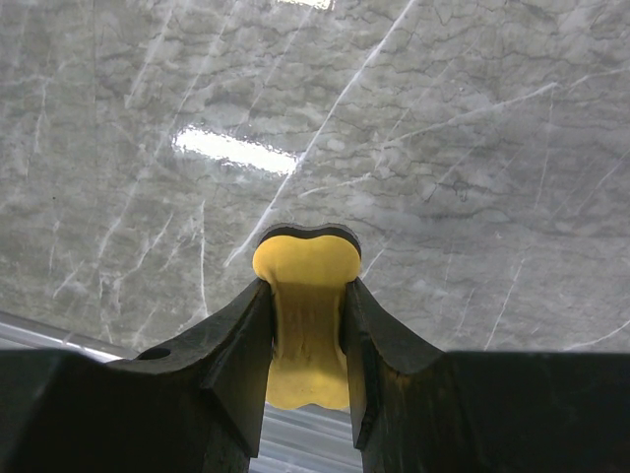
1. What's the camera depth reading for the surface at (399, 173)?
1. 0.23 metres 2. 0.11 metres 3. 0.02 metres 4. 0.05 metres
1.
2. What's the camera depth reading for the surface at (315, 152)?
1. 0.23 metres 2. 0.41 metres
1.
3. What's the camera depth reading for the surface at (605, 135)?
1. 0.99 metres 2. 0.09 metres 3. 0.21 metres 4. 0.45 metres
3.
4. What's the camera depth reading for the surface at (311, 91)?
1. 0.13 metres 2. 0.22 metres 3. 0.36 metres
2.
5. What's the camera depth reading for the surface at (110, 78)?
1. 0.08 metres 2. 0.05 metres 3. 0.23 metres 4. 0.14 metres
3.
6. What's the camera depth reading for the surface at (263, 318)?
1. 0.10 metres 2. 0.07 metres 3. 0.14 metres
1.
7. Determine the distance from the surface at (399, 173) to the surface at (311, 91).
1. 0.11 metres 2. 0.07 metres
2.
